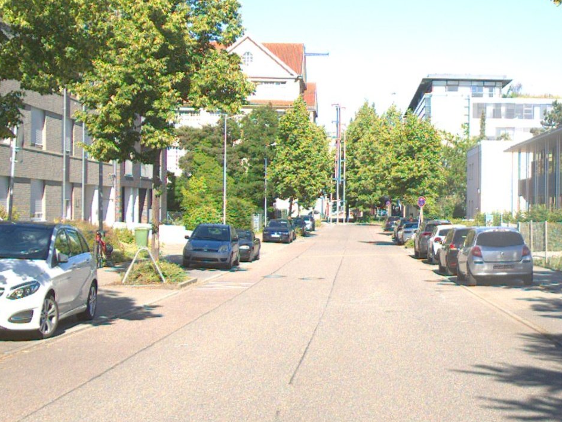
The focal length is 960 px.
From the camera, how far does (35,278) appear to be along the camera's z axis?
44.6ft

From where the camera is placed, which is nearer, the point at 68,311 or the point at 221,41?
the point at 68,311

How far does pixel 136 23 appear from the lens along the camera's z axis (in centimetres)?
2517

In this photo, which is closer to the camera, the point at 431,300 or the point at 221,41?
the point at 431,300

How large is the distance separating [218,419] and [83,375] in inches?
118

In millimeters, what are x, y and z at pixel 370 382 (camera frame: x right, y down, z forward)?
(894, 1633, 9601)

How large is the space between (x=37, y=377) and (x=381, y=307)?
929 centimetres

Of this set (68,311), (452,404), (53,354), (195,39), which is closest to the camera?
(452,404)

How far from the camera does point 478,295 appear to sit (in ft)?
71.3

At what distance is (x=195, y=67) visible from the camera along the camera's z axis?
2565cm

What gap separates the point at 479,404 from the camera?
27.6 feet

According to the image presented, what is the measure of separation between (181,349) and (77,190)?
132ft

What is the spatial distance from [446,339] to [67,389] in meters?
5.68

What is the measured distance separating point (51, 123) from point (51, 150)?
1.21 m

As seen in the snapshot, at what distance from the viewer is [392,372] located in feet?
33.8

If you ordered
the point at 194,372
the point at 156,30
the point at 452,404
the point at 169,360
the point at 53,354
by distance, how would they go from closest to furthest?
the point at 452,404, the point at 194,372, the point at 169,360, the point at 53,354, the point at 156,30

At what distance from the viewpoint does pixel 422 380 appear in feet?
32.0

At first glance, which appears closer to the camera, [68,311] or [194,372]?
[194,372]

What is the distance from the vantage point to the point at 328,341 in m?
13.2

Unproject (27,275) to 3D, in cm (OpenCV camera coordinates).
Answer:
(-344, 84, 1364)

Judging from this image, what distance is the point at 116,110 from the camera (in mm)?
23423

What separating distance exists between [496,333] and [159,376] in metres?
5.68

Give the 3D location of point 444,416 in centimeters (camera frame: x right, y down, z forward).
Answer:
(134, 161, 782)
